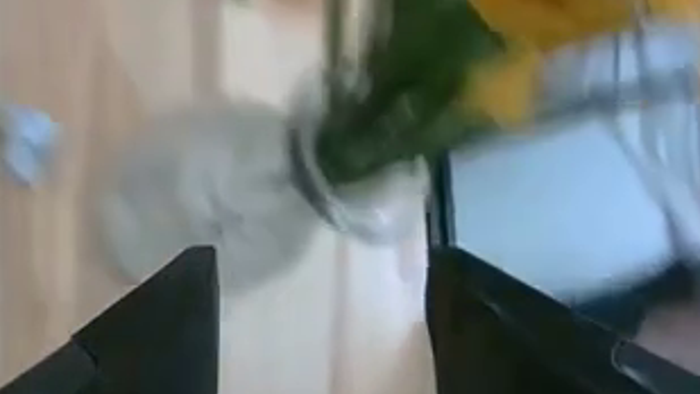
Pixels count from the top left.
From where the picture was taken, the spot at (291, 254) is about 351 mm away.
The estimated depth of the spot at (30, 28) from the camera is 283 mm.
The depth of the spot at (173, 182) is 315 mm.
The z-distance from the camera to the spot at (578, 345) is 78 mm.
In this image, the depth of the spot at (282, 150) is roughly 357 mm.
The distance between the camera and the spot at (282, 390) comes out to 335 mm.
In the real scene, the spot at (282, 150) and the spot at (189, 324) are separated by 280 mm, point to point.
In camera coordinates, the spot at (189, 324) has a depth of 79 mm.
